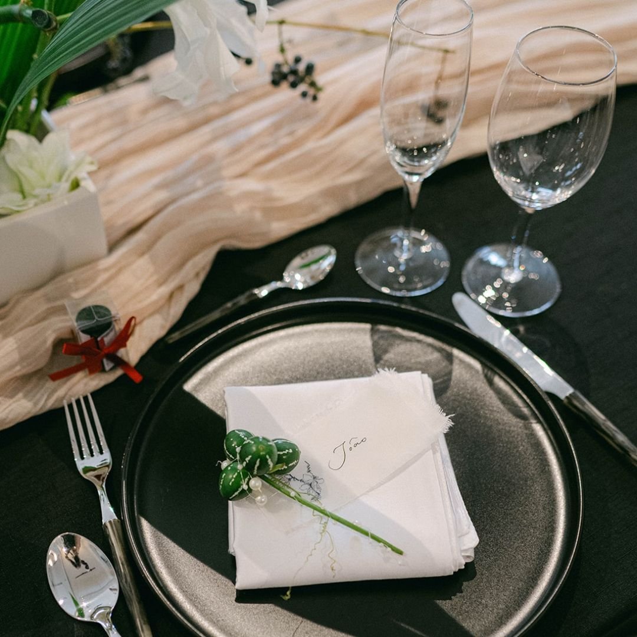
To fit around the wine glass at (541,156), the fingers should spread 7.0 cm.
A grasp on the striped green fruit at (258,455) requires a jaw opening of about 2.1 cm.
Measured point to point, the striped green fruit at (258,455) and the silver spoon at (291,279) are 20.1 cm apart.
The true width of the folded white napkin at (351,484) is 13.6 cm.
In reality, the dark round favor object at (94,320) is 2.5 cm wide.
